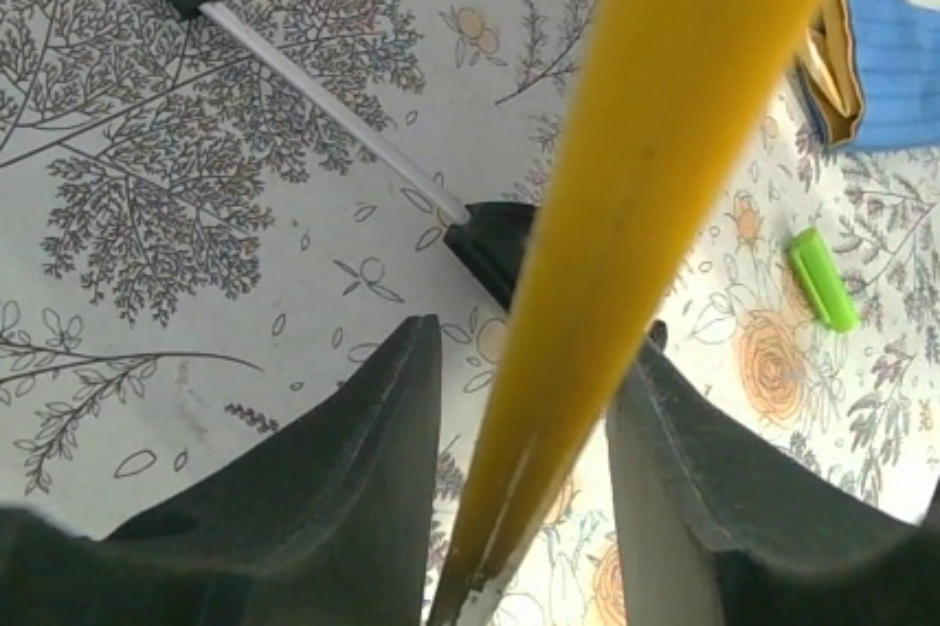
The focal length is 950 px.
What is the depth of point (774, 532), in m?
0.068
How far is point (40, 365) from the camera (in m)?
0.182
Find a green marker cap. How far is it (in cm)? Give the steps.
Pixel: (811, 258)
Endpoints: (801, 236), (842, 331)
Apparent span = sqrt((842 - 801)^2 + (331 - 236)^2) = 103 px
Actual span: about 4.1 cm
Distance = focal length * actual span / apparent span = 950 * 4.1 / 103 = 37.8 cm
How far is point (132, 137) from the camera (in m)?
0.205
